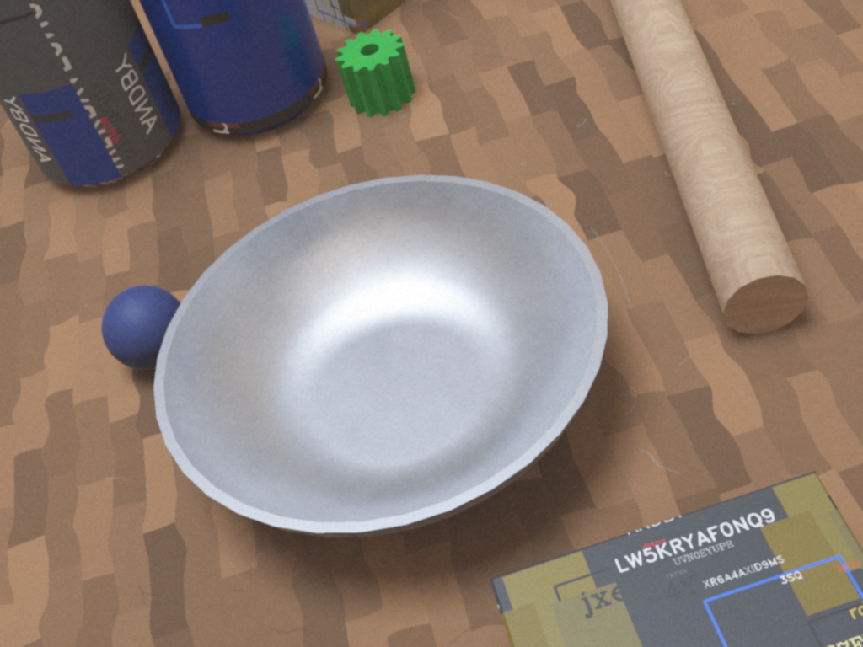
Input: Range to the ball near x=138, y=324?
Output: roughly 364 mm
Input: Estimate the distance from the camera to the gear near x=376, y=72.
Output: roughly 437 mm
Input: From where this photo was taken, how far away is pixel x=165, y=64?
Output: roughly 510 mm
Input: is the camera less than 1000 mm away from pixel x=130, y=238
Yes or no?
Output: yes
